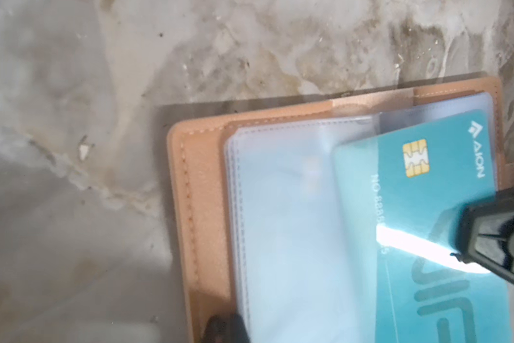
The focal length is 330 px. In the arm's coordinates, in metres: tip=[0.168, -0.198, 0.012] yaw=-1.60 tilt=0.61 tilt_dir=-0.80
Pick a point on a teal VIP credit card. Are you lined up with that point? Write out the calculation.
Teal VIP credit card: at (435, 300)
Spot straight below the gripper: (210, 328)
Error right in the picture ≈ 0.079 m
Error up in the picture ≈ 0.000 m
Picture right, in the arm's axes = (cos(yaw), sin(yaw)) = (cos(-1.60), sin(-1.60)) = (-0.029, -1.000)
Picture up, in the arm's axes = (-sin(yaw), cos(yaw)) = (1.000, -0.029)
Move = error right × picture right + error up × picture up = 0.079 × (-0.029, -1.000) + 0.000 × (1.000, -0.029) = (-0.002, -0.079) m
New position = tip + move = (0.168, -0.198) + (-0.002, -0.079) = (0.166, -0.277) m
Distance to move = √((-0.002)² + (-0.079)²) = 0.079 m
Lined up (within 0.02 m)? 0.079 ≥ 0.02, so no
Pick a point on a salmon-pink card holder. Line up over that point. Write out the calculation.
Salmon-pink card holder: at (203, 173)
Spot straight below the gripper: (210, 328)
Error right in the picture ≈ -0.004 m
Error up in the picture ≈ 0.045 m
Picture right, in the arm's axes = (cos(yaw), sin(yaw)) = (cos(-1.60), sin(-1.60)) = (-0.029, -1.000)
Picture up, in the arm's axes = (-sin(yaw), cos(yaw)) = (1.000, -0.029)
Move = error right × picture right + error up × picture up = -0.004 × (-0.029, -1.000) + 0.045 × (1.000, -0.029) = (0.045, 0.003) m
New position = tip + move = (0.168, -0.198) + (0.045, 0.003) = (0.213, -0.195) m
Distance to move = √(0.045² + 0.003²) = 0.045 m
Lined up to begin with (within 0.02 m)? 0.045 ≥ 0.02, so no
